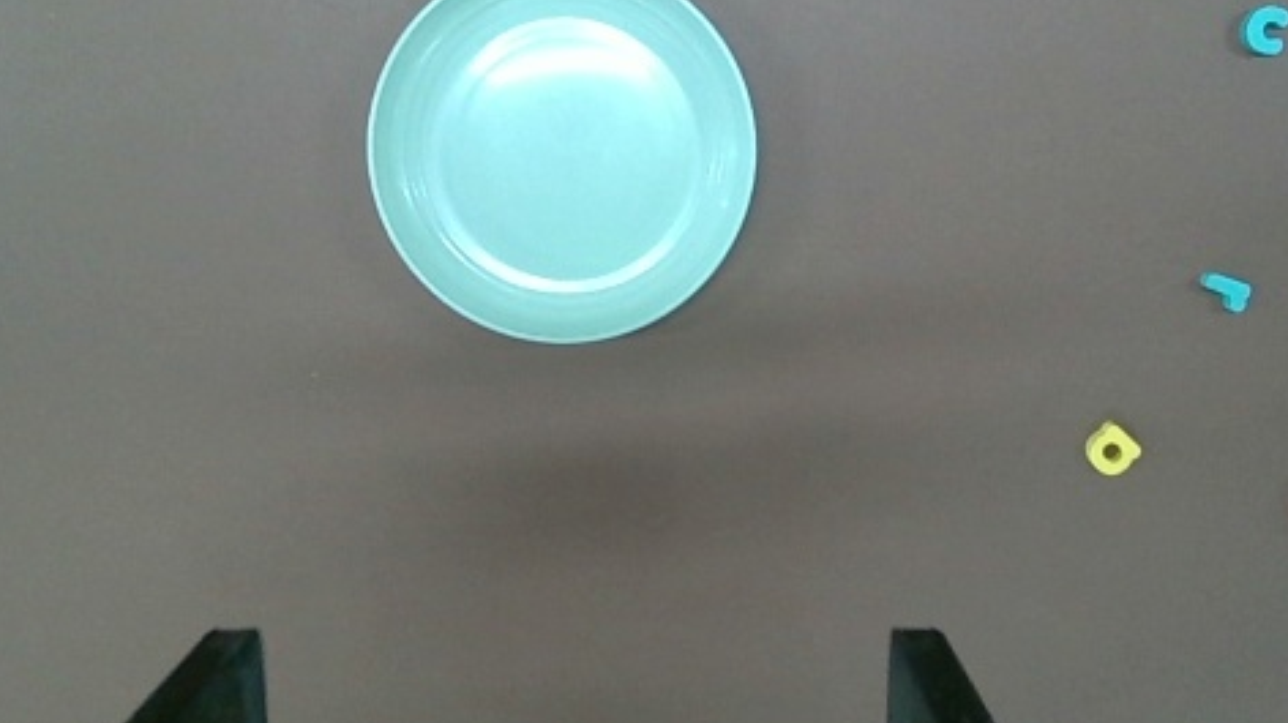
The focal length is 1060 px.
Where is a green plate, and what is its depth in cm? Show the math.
Position in the image: (563, 148)
Edge pixels: (367, 150), (757, 150)
Span in the image = 757 − 367 = 390 px
Physical span ≈ 19.8 cm
Distance = focal length × physical span / span in the image = 1060 × 19.8 / 390 = 53.8 cm
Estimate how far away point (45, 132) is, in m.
0.56
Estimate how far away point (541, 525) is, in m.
0.59
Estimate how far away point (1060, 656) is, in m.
0.60
